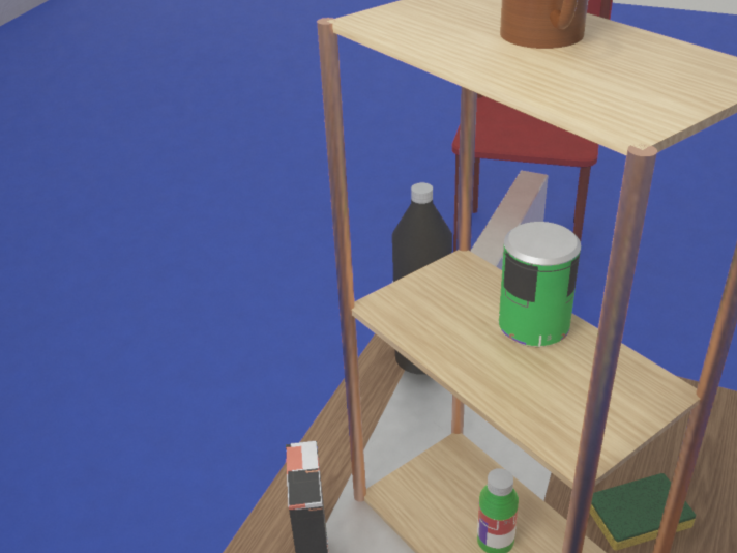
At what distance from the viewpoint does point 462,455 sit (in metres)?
1.120

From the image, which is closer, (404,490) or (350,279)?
(350,279)

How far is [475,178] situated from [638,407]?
223.8 centimetres

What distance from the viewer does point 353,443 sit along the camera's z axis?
1008mm

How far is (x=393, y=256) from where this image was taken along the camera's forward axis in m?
1.173

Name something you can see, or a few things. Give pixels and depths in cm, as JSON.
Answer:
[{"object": "bottle", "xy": [497, 514], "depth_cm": 94.2}, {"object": "box", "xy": [307, 513], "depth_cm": 85.8}, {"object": "sponge", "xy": [635, 511], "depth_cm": 101.3}, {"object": "can", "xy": [538, 283], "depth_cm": 76.9}]

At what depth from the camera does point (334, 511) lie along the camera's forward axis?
1062 millimetres

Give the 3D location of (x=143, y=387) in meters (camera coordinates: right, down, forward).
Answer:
(-0.645, 0.319, 2.315)

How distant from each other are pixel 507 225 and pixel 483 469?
1.540m

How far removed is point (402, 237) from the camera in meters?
1.142

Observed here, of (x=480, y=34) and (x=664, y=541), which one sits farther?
(x=664, y=541)

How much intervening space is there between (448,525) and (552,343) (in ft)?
1.109

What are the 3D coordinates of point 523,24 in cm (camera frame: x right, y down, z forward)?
(12.1, -19.7, 62.7)

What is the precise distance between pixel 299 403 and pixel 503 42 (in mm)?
1708

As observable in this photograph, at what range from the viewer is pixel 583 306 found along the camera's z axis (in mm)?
2537

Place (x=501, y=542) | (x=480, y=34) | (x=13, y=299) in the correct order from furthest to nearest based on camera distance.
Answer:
1. (x=13, y=299)
2. (x=501, y=542)
3. (x=480, y=34)

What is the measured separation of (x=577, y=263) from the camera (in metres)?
0.775

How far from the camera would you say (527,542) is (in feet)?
3.287
